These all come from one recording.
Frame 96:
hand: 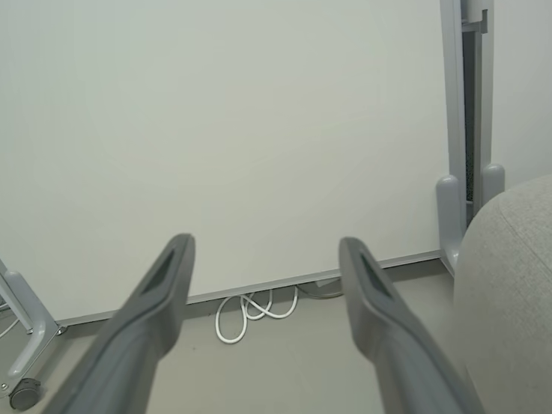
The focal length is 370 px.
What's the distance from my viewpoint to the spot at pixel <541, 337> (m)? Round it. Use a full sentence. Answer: The camera's distance to the spot at pixel <541, 337> comes out to 0.28m.
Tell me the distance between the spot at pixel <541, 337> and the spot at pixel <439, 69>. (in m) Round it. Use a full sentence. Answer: Measured in 3D, the distance from the spot at pixel <541, 337> to the spot at pixel <439, 69> is 0.45m.
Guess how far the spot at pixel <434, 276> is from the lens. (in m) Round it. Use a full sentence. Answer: From the viewpoint of this photo, the spot at pixel <434, 276> is 0.80m away.
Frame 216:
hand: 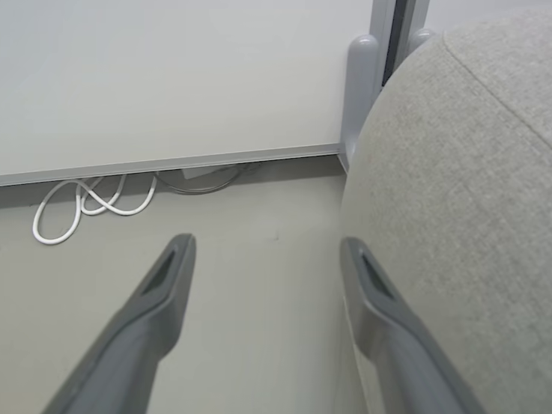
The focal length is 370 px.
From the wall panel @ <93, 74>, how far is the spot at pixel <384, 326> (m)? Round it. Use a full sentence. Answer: The wall panel @ <93, 74> and the spot at pixel <384, 326> sit about 0.52m from each other.
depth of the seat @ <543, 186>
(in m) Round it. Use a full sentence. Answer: From where the picture was taken, the seat @ <543, 186> is about 0.13m away.
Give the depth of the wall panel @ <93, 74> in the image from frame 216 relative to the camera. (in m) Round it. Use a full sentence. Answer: The wall panel @ <93, 74> in the image from frame 216 is at a depth of 0.48m.
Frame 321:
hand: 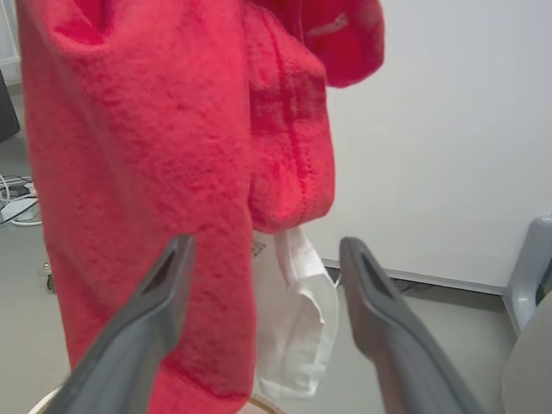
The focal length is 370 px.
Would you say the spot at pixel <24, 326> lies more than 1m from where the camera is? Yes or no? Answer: no
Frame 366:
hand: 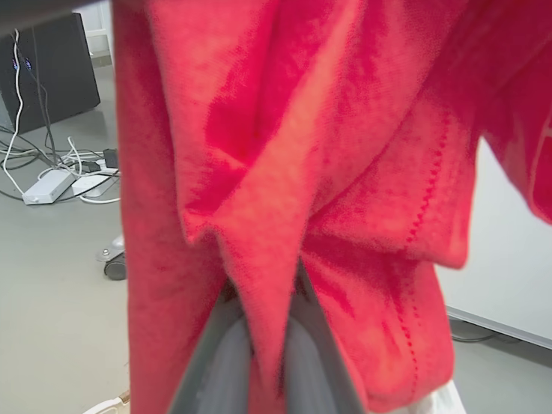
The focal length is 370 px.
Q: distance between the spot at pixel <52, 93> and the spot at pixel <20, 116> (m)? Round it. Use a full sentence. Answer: Going straight from the spot at pixel <52, 93> to the spot at pixel <20, 116> covers 0.20m.
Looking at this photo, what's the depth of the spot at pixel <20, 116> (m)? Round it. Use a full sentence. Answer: The camera's distance to the spot at pixel <20, 116> comes out to 1.46m.
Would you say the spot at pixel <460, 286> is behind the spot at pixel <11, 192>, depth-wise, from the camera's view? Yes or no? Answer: no
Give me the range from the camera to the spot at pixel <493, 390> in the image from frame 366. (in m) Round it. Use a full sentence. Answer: The spot at pixel <493, 390> in the image from frame 366 is at a depth of 0.59m.
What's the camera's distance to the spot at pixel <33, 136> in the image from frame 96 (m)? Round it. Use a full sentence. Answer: The camera is separated from the spot at pixel <33, 136> in the image from frame 96 by 0.66m.
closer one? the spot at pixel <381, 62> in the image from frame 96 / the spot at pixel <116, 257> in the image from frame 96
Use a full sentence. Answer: Of the spot at pixel <381, 62> in the image from frame 96 and the spot at pixel <116, 257> in the image from frame 96, the camera is closer to the spot at pixel <381, 62> in the image from frame 96.
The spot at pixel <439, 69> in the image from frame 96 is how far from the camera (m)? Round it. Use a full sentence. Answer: In camera coordinates, the spot at pixel <439, 69> in the image from frame 96 has a depth of 0.60m.
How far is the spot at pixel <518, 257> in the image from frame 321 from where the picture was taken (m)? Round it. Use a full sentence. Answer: The distance between the lens and the spot at pixel <518, 257> in the image from frame 321 is 0.66m.
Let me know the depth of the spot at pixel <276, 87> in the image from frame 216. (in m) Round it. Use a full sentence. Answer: The camera is separated from the spot at pixel <276, 87> in the image from frame 216 by 0.52m.
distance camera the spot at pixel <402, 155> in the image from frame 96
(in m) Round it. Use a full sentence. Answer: The spot at pixel <402, 155> in the image from frame 96 sits 0.66m from the camera.
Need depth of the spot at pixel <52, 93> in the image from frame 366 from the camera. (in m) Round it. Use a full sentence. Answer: The spot at pixel <52, 93> in the image from frame 366 lies at roughly 1.61m from the camera.
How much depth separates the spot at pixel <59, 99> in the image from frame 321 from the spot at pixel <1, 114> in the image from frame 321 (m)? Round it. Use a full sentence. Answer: The spot at pixel <1, 114> in the image from frame 321 sits deeper in the scene than the spot at pixel <59, 99> in the image from frame 321, by 1.59m.
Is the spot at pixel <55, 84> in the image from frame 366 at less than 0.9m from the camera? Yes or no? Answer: no
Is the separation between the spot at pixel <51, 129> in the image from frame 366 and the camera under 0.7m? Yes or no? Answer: no
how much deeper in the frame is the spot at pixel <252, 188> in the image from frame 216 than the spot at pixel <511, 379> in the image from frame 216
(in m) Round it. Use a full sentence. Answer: The depth gap between the spot at pixel <511, 379> in the image from frame 216 and the farther spot at pixel <252, 188> in the image from frame 216 is 0.54m.
